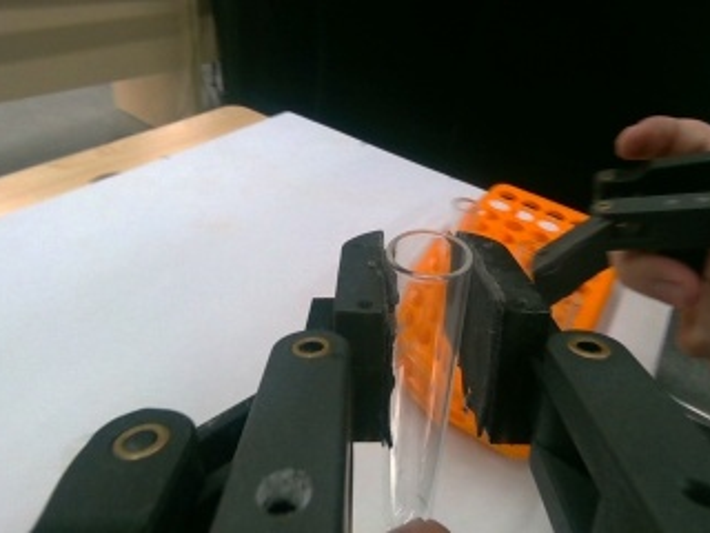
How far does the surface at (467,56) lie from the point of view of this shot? 107 cm.
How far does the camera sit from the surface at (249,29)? 138 cm.
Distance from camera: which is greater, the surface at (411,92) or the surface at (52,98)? The surface at (52,98).
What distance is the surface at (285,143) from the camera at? 58 cm.
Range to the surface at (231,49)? 141 cm.
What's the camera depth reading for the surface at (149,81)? 189 cm.
